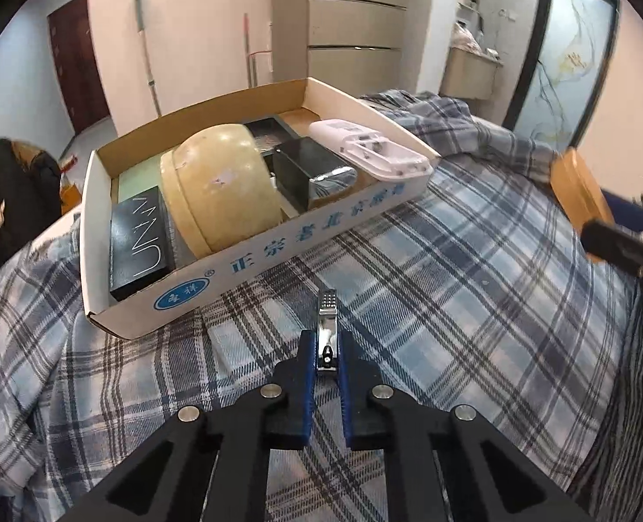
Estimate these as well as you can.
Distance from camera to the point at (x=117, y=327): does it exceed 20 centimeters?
no
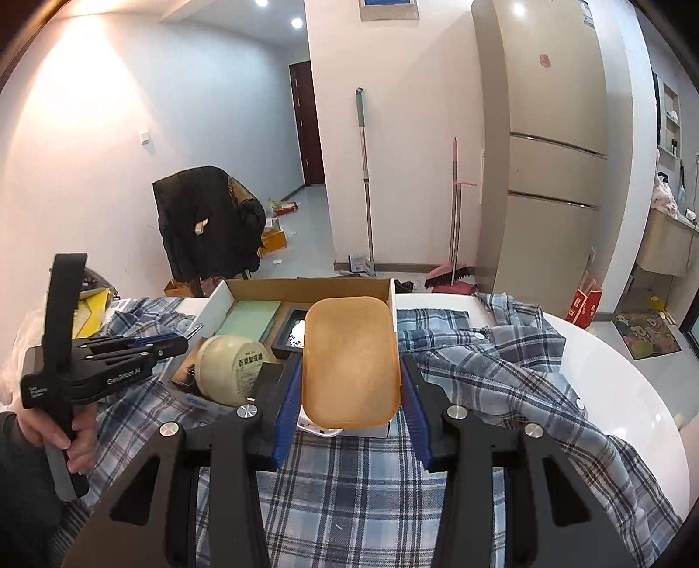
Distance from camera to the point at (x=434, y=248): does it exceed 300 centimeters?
no
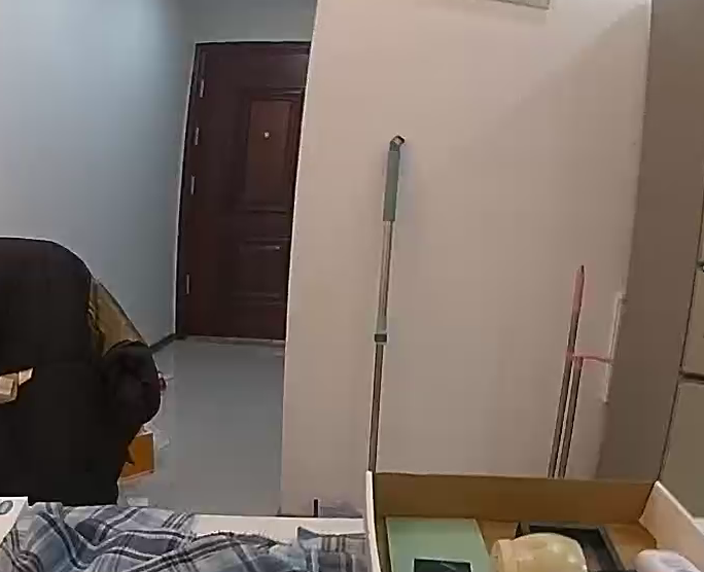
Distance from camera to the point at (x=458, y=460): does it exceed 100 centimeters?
yes
